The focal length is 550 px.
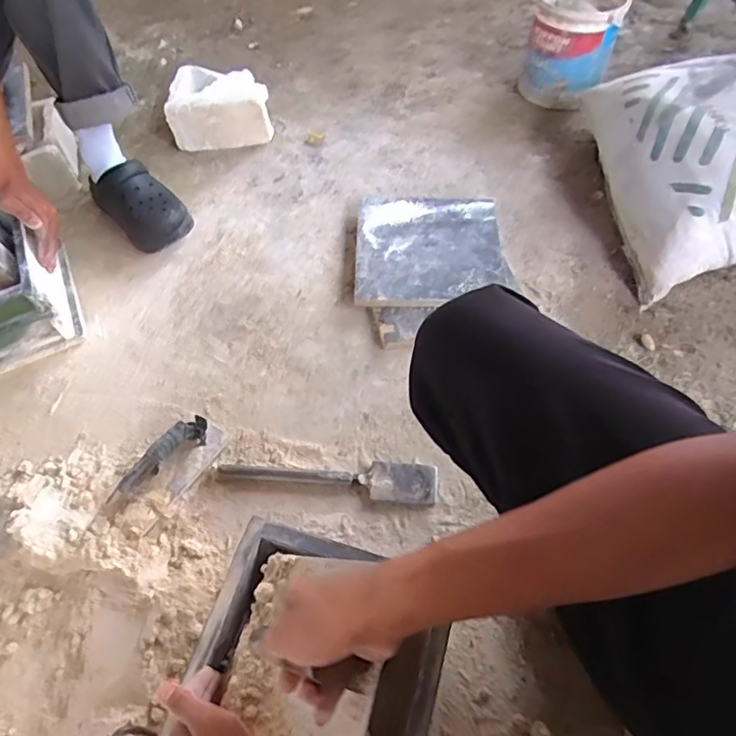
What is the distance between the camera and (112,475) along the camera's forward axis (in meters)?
0.759

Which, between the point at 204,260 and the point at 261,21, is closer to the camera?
the point at 204,260

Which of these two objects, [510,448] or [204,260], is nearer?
[510,448]

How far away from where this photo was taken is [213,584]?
695mm

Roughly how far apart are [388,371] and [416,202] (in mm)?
343

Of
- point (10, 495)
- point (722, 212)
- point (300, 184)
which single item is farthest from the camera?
point (300, 184)

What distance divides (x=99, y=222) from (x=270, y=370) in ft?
1.461

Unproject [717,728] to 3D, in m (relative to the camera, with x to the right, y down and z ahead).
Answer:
(0.221, 0.228, 0.350)

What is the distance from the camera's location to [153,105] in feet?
4.030

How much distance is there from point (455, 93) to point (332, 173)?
1.205ft

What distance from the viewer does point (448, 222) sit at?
95.8cm

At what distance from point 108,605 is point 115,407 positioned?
287 millimetres

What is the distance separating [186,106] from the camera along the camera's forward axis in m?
1.043

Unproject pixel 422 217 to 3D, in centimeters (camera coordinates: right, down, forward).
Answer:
(9.5, -26.3, 97.0)

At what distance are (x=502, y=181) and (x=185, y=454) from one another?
29.84 inches

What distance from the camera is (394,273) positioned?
35.35 inches

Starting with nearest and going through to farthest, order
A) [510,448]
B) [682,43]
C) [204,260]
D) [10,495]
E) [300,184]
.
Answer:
[510,448] → [10,495] → [204,260] → [300,184] → [682,43]

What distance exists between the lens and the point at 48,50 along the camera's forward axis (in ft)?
2.546

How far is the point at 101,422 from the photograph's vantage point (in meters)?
0.819

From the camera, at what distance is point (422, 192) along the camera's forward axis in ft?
3.457

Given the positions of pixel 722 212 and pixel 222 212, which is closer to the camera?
pixel 722 212

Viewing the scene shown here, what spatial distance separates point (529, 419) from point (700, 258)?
602 millimetres

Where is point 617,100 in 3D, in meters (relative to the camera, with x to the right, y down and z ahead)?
(0.423, -0.454, 0.937)
